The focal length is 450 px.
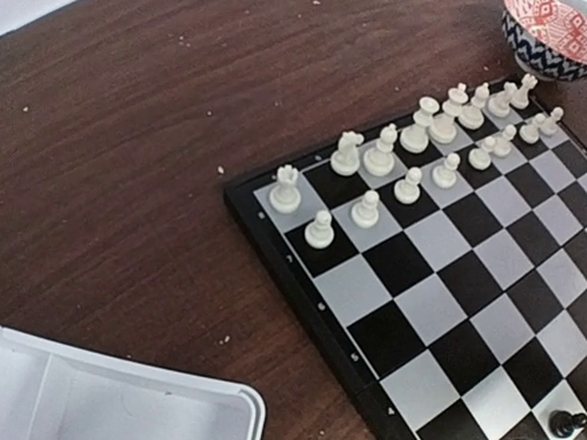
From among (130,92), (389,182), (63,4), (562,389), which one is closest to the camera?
(562,389)

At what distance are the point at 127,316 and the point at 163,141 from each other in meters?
0.127

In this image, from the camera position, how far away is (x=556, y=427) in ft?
0.647

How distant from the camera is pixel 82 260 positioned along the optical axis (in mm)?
251

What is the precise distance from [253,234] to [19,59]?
294mm

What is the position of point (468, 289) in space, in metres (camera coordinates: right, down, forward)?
(0.100, 0.038, 0.242)

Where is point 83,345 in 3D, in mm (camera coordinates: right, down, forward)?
(-117, 67, 224)

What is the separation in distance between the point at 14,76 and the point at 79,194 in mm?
165

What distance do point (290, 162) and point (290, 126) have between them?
48 mm

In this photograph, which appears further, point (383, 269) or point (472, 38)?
point (472, 38)

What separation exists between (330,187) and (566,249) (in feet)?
0.535

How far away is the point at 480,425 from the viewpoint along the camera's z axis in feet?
0.660

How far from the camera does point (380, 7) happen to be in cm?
41.5

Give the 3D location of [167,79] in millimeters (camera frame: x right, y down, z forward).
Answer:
(-98, -111, 335)

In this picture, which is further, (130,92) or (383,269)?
(130,92)

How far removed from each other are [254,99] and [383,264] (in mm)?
161

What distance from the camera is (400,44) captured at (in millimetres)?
382

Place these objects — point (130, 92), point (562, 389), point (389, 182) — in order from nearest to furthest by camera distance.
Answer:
point (562, 389) → point (389, 182) → point (130, 92)

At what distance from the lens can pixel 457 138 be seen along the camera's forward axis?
302 millimetres

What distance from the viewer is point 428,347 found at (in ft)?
0.731

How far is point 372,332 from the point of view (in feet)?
0.738

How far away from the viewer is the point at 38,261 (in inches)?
9.75
